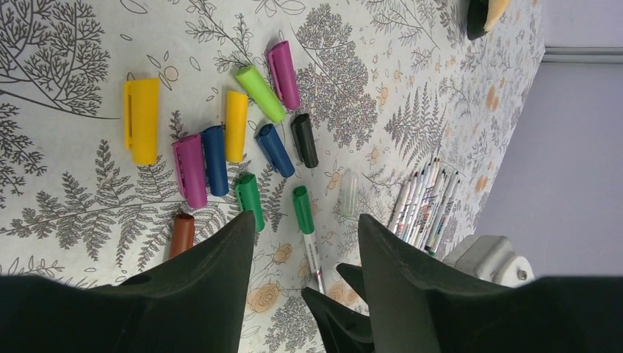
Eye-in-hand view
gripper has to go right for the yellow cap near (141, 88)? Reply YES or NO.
NO
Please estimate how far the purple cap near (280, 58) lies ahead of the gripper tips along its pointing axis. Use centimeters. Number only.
10.0
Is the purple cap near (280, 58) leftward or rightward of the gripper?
left
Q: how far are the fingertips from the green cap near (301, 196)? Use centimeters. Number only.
9.4
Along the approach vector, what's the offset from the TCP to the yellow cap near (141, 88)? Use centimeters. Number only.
4.3
